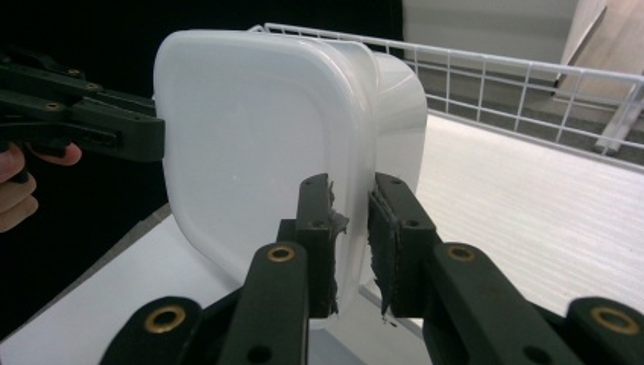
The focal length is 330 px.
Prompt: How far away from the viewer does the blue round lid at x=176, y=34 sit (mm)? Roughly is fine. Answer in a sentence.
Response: I don't see the blue round lid anywhere in the frame.

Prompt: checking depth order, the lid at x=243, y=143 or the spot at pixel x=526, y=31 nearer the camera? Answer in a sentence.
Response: The closer one is the lid at x=243, y=143.

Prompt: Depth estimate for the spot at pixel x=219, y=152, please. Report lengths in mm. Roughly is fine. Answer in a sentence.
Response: It's roughly 174mm from the lens.

